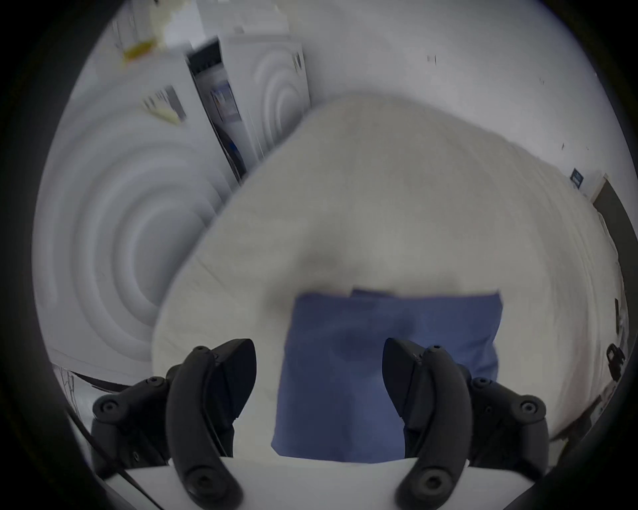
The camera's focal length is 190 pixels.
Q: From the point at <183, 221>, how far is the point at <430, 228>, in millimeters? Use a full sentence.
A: A straight line from the point at <183, 221> to the point at <430, 228> would be 469 millimeters long.
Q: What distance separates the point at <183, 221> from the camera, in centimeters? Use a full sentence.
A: The point at <183, 221> lies at roughly 32.5 centimeters from the camera.
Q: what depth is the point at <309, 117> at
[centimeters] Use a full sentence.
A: The point at <309, 117> appears at a camera distance of 56.6 centimeters.
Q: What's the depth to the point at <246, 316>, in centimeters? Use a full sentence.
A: The estimated depth of the point at <246, 316> from the camera is 23.0 centimeters.
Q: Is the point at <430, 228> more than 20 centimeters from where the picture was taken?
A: Yes
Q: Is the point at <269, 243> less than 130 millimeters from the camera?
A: No
